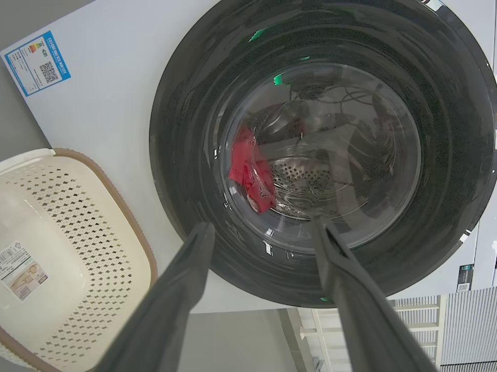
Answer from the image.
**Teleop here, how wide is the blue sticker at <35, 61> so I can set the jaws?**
0.065 m

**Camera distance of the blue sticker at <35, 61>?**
0.362 m

